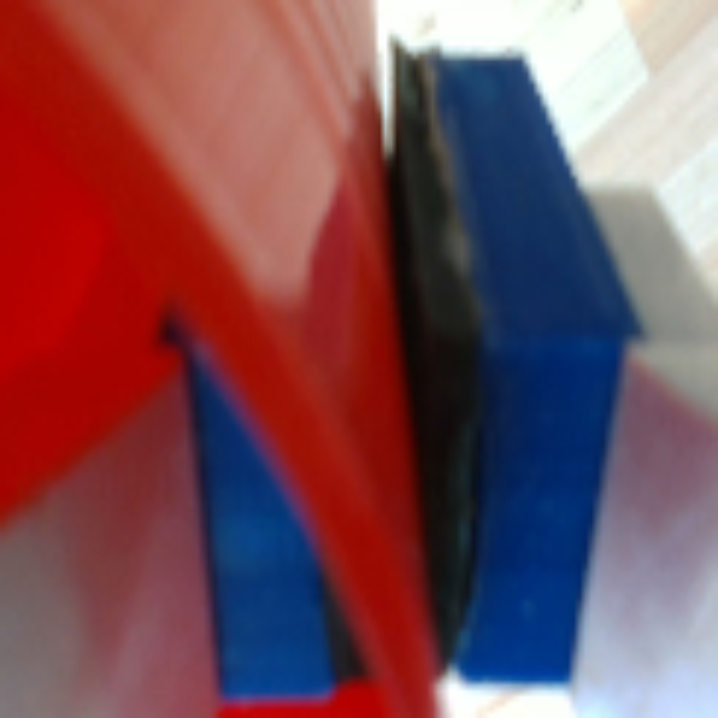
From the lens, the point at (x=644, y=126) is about 10.7 inches away.
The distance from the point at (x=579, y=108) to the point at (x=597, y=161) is 0.8 inches.
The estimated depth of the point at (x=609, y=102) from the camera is 10.5 inches.
